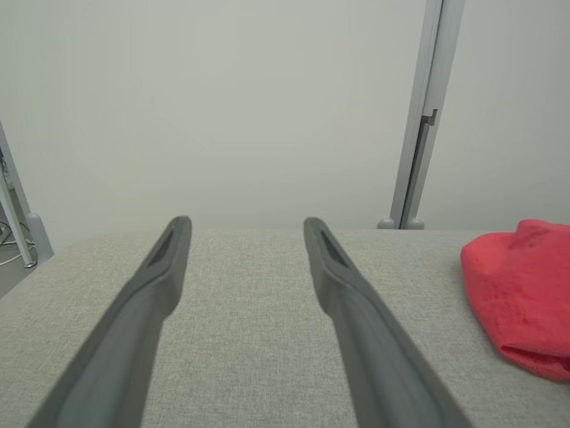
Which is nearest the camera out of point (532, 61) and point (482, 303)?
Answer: Point (482, 303)
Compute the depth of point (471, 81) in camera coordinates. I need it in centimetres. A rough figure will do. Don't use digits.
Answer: Sixty-two centimetres
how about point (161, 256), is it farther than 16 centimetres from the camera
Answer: No
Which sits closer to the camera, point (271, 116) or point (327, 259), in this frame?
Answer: Point (327, 259)
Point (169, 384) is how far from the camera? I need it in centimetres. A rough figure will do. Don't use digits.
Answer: Twenty-two centimetres
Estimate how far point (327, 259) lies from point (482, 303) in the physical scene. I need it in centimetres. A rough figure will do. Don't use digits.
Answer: Twenty-six centimetres
